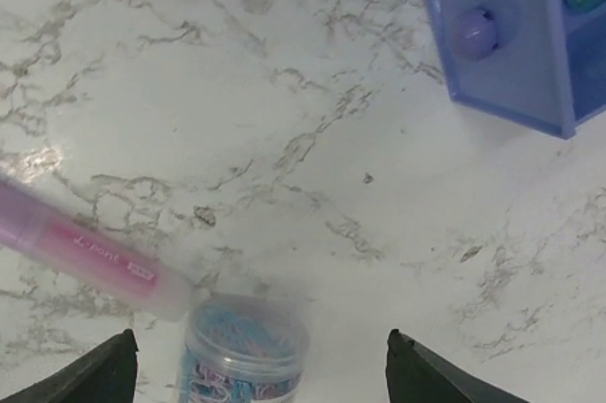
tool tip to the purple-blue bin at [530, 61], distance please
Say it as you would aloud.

six inches

